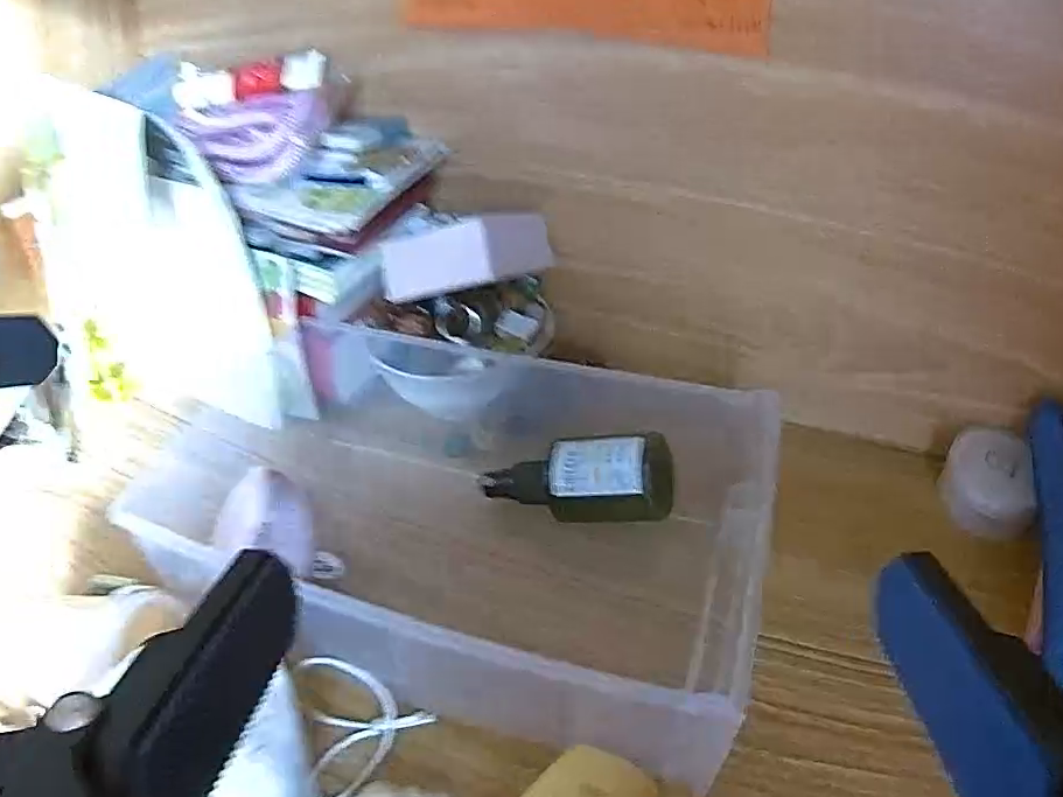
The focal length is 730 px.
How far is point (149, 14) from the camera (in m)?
0.440
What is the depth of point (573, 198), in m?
0.409
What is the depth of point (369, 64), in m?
0.408
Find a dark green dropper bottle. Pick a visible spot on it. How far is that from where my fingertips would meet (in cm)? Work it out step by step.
Where the fingertips would meet: pixel (588, 562), depth ≈ 12.9 cm
Dark green dropper bottle: pixel (609, 480), depth ≈ 32.4 cm
Ahead = object depth - fingertip depth = 32.4 - 12.9 = 19.5 cm
Right of the fingertips ≈ 1.1 cm
Down from the fingertips ≈ 1.6 cm
Total distance = √(ahead² + right² + down²) = √(19.5² + 1.1² + 1.6²) = 19.6 cm
